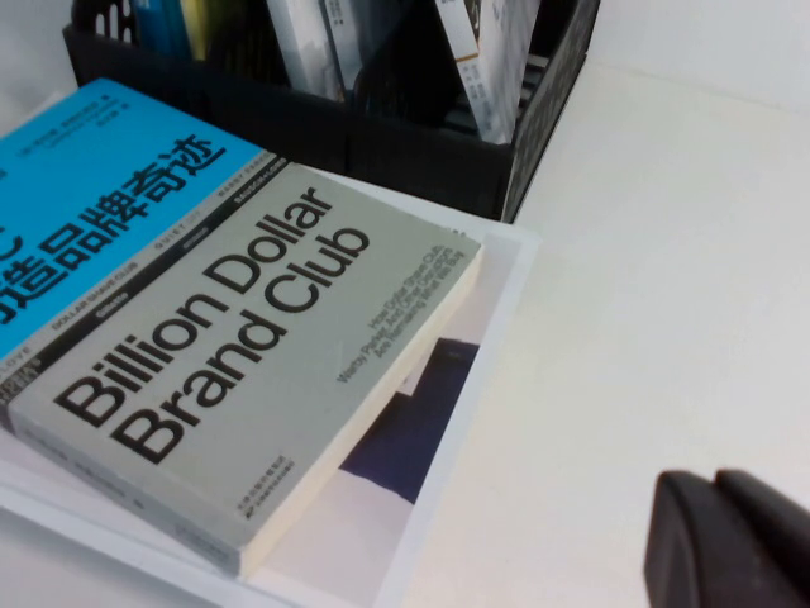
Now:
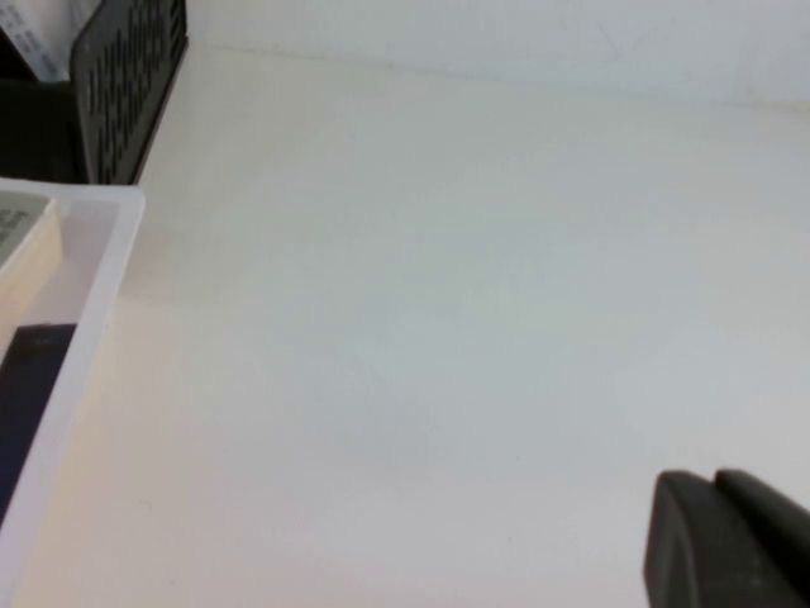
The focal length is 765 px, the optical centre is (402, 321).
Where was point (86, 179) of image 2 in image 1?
[500, 215]
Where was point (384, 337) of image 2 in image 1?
[714, 399]
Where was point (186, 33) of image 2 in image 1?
[586, 52]
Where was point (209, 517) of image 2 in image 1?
[541, 517]
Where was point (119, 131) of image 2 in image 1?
[525, 165]
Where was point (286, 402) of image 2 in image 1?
[616, 437]
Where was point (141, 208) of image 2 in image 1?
[536, 248]
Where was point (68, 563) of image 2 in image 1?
[438, 519]
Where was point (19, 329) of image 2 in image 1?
[439, 340]
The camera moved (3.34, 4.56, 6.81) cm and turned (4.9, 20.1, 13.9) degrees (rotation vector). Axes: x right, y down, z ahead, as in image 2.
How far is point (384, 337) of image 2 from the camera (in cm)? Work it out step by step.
Match in image 1: (714, 399)
Lens distortion: small
Corrected for the turn = (714, 399) rotated by (-4.9, -20.1, -13.9) degrees = (450, 416)
Parallax in y = 416 - 337 = 79 px
Pixels from centre = 416 - 321 = 95 px
Depth = (focal length * move down - pixels from centre * move ahead) / parallax = (765 * 4.56 - 95 * 6.81) / 79 = (3488.4 - 646.95) / 79 = 2841.45 / 79 = 36.0 cm
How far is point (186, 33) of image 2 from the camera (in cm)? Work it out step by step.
Match in image 1: (586, 52)
Lens distortion: small
Corrected for the turn = (586, 52) rotated by (-4.9, -20.1, -13.9) degrees = (255, 122)
Parallax in y = 122 - 33 = 89 px
Pixels from centre = 122 - 321 = -199 px
Depth = (focal length * move down - pixels from centre * move ahead) / parallax = (765 * 4.56 - (-199) * 6.81) / 89 = (3488.4 - (-1355.19)) / 89 = 4843.59 / 89 = 54.4 cm
